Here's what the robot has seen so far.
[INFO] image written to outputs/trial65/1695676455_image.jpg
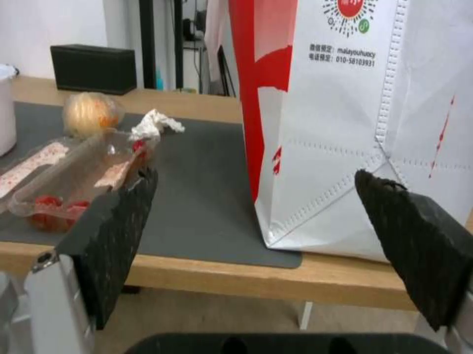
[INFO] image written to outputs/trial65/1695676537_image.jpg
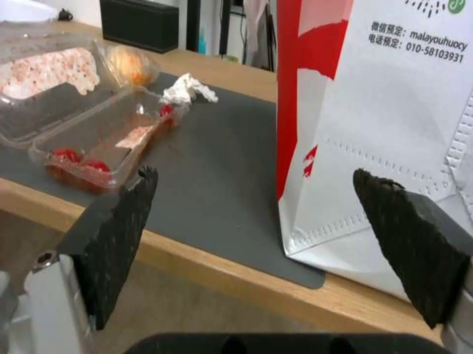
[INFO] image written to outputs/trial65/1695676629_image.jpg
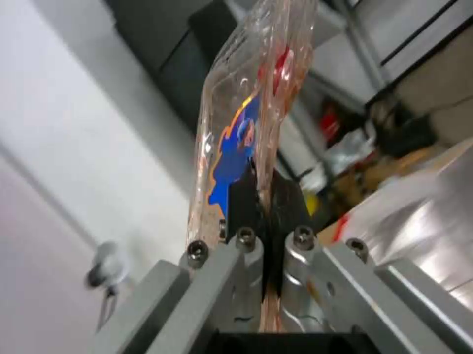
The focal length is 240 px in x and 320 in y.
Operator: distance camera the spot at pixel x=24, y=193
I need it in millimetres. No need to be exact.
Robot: 941 millimeters.
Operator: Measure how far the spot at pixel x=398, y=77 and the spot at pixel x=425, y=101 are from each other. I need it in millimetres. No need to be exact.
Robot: 545 millimeters.
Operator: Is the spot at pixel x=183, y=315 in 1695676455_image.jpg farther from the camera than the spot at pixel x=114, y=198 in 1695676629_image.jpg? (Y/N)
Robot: Y.
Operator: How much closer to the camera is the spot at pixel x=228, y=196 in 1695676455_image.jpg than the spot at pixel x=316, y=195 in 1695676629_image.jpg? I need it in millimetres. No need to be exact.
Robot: 730 millimeters.
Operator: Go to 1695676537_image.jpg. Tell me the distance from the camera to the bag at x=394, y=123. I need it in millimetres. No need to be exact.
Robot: 176 millimeters.
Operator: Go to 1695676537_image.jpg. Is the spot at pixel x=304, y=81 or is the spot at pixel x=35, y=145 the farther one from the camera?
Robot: The spot at pixel x=35, y=145.
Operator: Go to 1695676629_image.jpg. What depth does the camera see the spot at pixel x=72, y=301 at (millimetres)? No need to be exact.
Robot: 954 millimeters.
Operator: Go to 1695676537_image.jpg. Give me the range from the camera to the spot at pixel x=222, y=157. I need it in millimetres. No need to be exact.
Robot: 357 millimeters.
